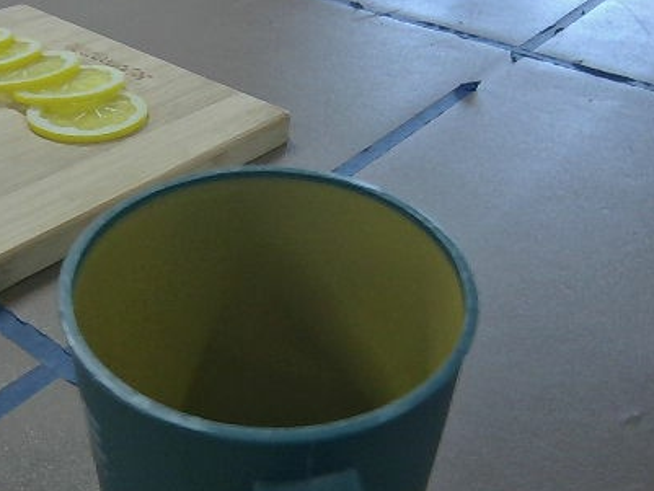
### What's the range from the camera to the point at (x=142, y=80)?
16.3 in

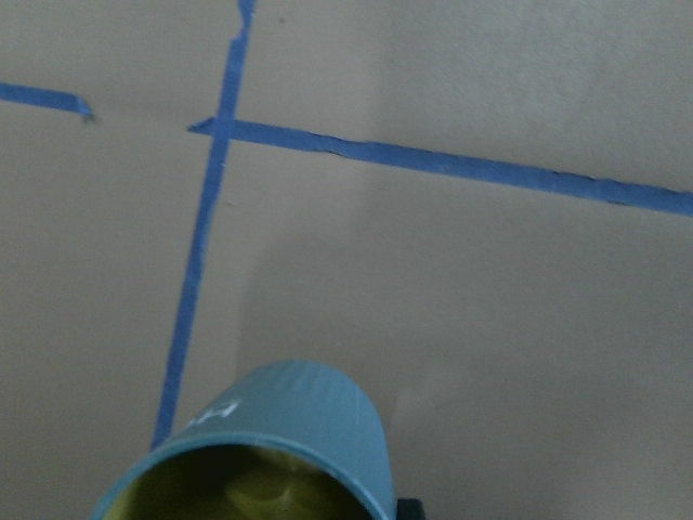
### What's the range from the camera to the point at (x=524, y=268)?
9.0 in

